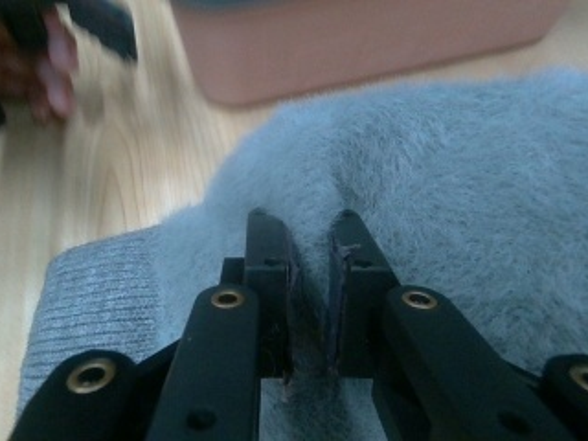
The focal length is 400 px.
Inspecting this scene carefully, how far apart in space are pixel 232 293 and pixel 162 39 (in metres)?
0.269

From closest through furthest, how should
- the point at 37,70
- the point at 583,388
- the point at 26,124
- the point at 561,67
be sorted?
the point at 583,388, the point at 37,70, the point at 26,124, the point at 561,67

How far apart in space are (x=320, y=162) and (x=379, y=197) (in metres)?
0.021

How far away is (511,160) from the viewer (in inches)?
4.81

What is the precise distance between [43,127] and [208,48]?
0.123 metres

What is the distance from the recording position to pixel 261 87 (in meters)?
0.237

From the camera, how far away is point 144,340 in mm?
121

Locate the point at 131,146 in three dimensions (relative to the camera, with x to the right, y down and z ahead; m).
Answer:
(-0.100, -0.046, 0.237)

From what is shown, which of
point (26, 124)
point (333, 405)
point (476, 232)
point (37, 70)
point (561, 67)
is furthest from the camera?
point (561, 67)

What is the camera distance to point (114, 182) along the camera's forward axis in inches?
8.84

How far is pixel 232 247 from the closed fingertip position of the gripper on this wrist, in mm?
19

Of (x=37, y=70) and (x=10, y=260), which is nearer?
(x=10, y=260)

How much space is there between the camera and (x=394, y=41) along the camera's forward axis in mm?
238

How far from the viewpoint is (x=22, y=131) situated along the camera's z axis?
0.239 metres

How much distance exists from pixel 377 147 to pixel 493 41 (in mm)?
200

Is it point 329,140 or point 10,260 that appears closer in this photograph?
point 329,140

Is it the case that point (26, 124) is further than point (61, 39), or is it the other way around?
point (26, 124)

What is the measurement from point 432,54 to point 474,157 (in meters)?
0.164

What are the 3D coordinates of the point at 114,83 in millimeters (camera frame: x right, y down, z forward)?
(-121, -93, 260)

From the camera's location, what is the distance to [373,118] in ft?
0.442

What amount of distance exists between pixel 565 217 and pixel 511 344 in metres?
0.038

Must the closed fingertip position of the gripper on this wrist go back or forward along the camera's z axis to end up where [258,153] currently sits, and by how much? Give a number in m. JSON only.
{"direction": "forward", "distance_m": 0.020}

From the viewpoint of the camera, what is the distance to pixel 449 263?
0.110 metres

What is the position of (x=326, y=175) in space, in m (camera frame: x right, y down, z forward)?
(0.009, -0.012, 0.111)

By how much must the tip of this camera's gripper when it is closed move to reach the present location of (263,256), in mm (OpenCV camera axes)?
(-6, 1, -30)

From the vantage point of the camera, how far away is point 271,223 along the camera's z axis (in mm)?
100

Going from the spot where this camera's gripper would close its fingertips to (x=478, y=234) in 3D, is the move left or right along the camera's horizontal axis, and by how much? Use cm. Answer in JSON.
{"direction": "right", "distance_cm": 5.0}
